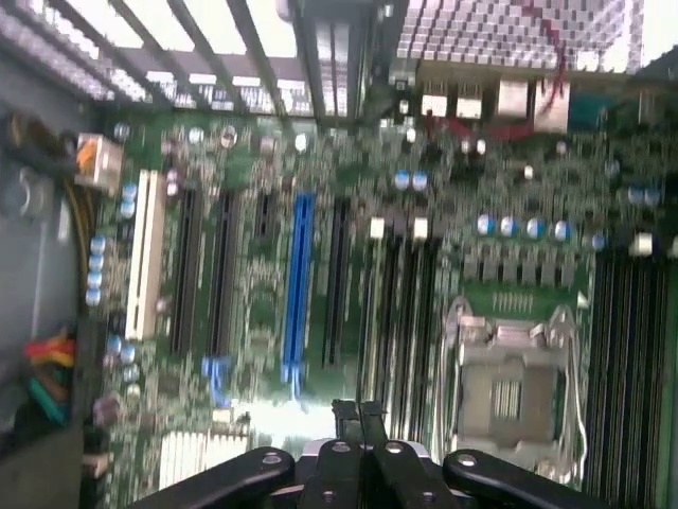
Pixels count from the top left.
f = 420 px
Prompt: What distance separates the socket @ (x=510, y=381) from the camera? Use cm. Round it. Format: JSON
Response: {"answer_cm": 22}

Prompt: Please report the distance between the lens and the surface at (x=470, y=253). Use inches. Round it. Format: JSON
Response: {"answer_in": 9}

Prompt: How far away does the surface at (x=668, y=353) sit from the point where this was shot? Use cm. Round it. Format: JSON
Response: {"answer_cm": 22}

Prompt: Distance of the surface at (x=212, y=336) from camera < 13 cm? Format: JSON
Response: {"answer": false}

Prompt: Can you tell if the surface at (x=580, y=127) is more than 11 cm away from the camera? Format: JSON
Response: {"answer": true}

